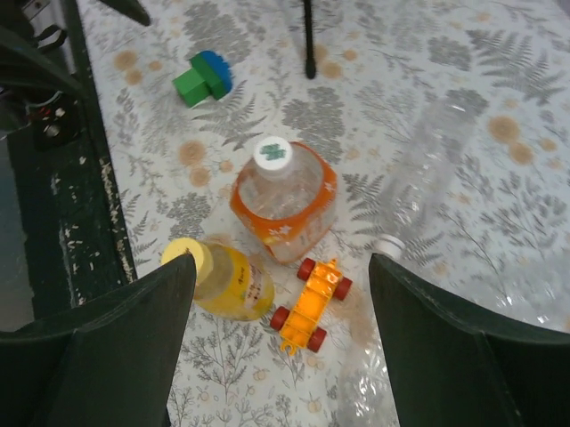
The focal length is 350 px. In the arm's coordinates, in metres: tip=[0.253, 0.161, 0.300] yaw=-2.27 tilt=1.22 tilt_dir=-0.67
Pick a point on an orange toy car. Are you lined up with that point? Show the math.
Orange toy car: pixel (297, 325)
Where the gripper would land, going straight down: (301, 312)
Offset right in the picture ≈ -0.005 m
Offset up in the picture ≈ -0.014 m
Picture right, in the arm's axes = (cos(yaw), sin(yaw)) = (cos(-2.27), sin(-2.27)) = (-0.644, -0.765)
Picture up, in the arm's axes = (-sin(yaw), cos(yaw)) = (0.765, -0.644)
Move = offset right × picture right + offset up × picture up = -0.005 × (-0.644, -0.765) + (-0.014) × (0.765, -0.644) = (-0.007, 0.013) m
Target = tip + move = (0.253, 0.161) + (-0.007, 0.013) = (0.246, 0.174) m
Distance to move = √((-0.007)² + 0.013²) = 0.015 m
Lined up (within 0.02 m)? 0.015 < 0.02, so yes
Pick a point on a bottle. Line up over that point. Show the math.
Bottle: pixel (234, 289)
Where the gripper would land, going straight down: (301, 312)
Offset right in the picture ≈ -0.048 m
Offset up in the picture ≈ 0.006 m
Picture right, in the arm's axes = (cos(yaw), sin(yaw)) = (cos(-2.27), sin(-2.27)) = (-0.644, -0.765)
Picture up, in the arm's axes = (-sin(yaw), cos(yaw)) = (0.765, -0.644)
Move = offset right × picture right + offset up × picture up = -0.048 × (-0.644, -0.765) + 0.006 × (0.765, -0.644) = (0.036, 0.033) m
Target = tip + move = (0.253, 0.161) + (0.036, 0.033) = (0.289, 0.194) m
Distance to move = √(0.036² + 0.033²) = 0.049 m
Already lined up (within 0.02 m)? 0.049 ≥ 0.02, so no
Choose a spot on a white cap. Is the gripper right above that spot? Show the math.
White cap: pixel (390, 246)
Where the gripper would land, going straight down: (301, 312)
Offset right in the picture ≈ 0.099 m
Offset up in the picture ≈ 0.067 m
Picture right, in the arm's axes = (cos(yaw), sin(yaw)) = (cos(-2.27), sin(-2.27)) = (-0.644, -0.765)
Picture up, in the arm's axes = (-sin(yaw), cos(yaw)) = (0.765, -0.644)
Move = offset right × picture right + offset up × picture up = 0.099 × (-0.644, -0.765) + 0.067 × (0.765, -0.644) = (-0.013, -0.119) m
Target = tip + move = (0.253, 0.161) + (-0.013, -0.119) = (0.240, 0.042) m
Distance to move = √((-0.013)² + (-0.119)²) = 0.120 m
Lined up (within 0.02 m)? 0.120 ≥ 0.02, so no
